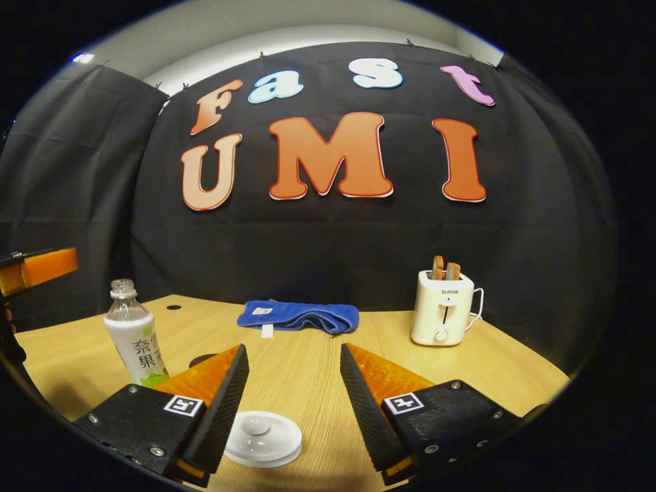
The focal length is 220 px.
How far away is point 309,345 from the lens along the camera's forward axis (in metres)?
0.426

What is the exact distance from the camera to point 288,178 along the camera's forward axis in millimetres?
577

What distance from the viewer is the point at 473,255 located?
49.9 cm

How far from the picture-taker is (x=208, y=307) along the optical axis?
60.6 cm

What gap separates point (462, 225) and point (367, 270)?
298mm

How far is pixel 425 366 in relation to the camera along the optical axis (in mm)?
302

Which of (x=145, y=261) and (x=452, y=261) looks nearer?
(x=452, y=261)

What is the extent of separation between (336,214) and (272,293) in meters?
0.324

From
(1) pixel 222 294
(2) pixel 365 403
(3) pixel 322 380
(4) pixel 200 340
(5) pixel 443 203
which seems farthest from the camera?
(1) pixel 222 294

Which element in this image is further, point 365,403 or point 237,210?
point 237,210

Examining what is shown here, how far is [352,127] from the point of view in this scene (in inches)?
20.64

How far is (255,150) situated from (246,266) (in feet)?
1.334

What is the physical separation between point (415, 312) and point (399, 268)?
0.160 metres

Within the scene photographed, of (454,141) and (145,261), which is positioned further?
(145,261)

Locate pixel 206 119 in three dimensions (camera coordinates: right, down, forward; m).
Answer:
(-0.437, -0.562, 0.605)

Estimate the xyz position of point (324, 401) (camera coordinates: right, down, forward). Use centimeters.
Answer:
(0.8, 25.3, 24.0)

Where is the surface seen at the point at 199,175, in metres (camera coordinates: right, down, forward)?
(-0.427, -0.281, 0.611)

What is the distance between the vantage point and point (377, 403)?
7.3 centimetres

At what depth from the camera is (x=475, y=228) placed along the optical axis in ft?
1.600

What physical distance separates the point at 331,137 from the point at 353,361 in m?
0.599

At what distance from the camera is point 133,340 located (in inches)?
5.05

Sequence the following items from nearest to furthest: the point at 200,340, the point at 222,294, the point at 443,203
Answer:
1. the point at 200,340
2. the point at 443,203
3. the point at 222,294

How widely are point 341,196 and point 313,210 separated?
8.5cm
